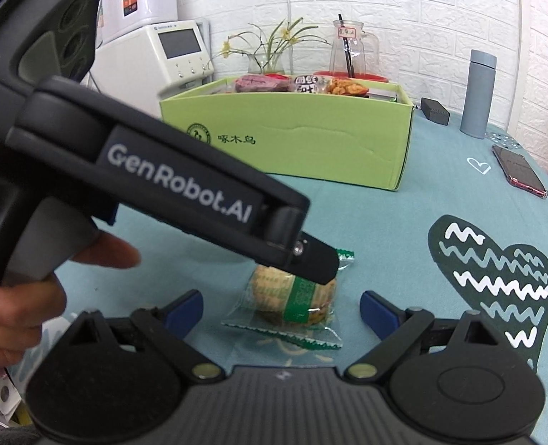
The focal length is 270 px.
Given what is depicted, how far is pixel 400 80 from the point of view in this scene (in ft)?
1.953

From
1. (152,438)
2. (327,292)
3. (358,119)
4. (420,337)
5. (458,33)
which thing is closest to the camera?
(152,438)

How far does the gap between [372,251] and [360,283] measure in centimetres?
3.4

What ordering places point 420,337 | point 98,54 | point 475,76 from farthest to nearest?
point 98,54
point 475,76
point 420,337

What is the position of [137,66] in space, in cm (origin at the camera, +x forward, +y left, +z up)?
(64.2, 42.5, 48.2)

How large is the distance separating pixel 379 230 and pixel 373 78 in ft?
1.794

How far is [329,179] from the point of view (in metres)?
0.267

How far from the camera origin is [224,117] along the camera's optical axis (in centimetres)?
26.6

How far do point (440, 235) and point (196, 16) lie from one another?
98.6 centimetres

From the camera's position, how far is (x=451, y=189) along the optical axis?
0.251 meters

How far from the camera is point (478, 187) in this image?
0.833 feet

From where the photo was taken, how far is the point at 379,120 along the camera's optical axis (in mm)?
210

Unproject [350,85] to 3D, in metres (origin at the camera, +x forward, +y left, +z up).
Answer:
(0.263, -0.084, 0.154)

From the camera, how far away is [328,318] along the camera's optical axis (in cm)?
14.2

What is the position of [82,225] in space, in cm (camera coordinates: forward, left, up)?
(8.4, 7.5, -0.1)

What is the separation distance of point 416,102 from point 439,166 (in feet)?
1.435

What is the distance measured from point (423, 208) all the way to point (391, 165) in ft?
0.169

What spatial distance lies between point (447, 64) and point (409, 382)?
30.33 inches

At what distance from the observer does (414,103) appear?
601 mm

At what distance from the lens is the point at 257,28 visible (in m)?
0.665

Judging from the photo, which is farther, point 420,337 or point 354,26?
point 354,26

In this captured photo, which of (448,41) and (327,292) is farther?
(448,41)

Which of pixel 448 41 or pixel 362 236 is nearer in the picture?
pixel 362 236
